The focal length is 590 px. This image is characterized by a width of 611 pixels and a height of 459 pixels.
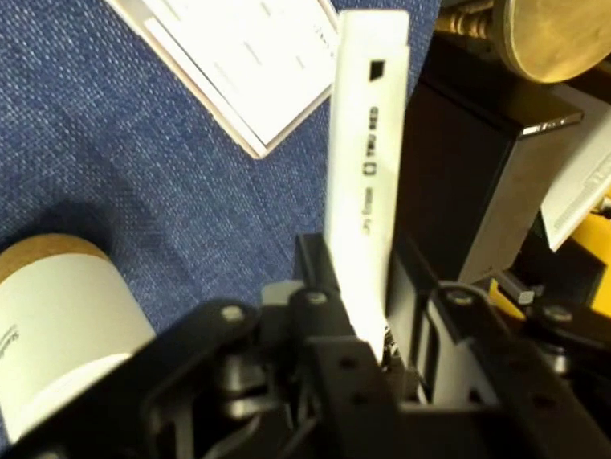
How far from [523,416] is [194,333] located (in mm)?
57

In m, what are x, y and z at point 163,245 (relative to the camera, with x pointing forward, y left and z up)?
(0.399, 0.098, -0.011)

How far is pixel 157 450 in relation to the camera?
0.094m

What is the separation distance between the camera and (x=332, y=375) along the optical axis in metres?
0.096

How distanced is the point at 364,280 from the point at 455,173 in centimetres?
117.2

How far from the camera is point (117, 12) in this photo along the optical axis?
0.286 meters

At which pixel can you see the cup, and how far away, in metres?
(63,326), 0.277 metres

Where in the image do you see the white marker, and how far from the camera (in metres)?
[368, 133], 0.149 metres

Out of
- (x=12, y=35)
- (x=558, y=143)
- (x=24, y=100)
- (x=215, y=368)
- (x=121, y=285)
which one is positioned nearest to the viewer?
(x=215, y=368)

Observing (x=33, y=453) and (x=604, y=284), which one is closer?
(x=33, y=453)

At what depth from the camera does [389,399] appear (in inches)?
3.62

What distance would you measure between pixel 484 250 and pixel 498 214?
0.359ft

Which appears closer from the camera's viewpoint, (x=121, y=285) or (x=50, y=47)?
(x=50, y=47)

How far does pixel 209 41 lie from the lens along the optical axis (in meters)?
0.314

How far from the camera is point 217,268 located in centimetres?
44.6

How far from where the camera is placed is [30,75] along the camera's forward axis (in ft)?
0.916

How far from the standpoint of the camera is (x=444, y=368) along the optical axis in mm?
124

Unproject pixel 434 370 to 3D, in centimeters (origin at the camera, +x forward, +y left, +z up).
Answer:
(13.3, -2.8, -3.0)

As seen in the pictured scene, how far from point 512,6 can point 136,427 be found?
76.5cm
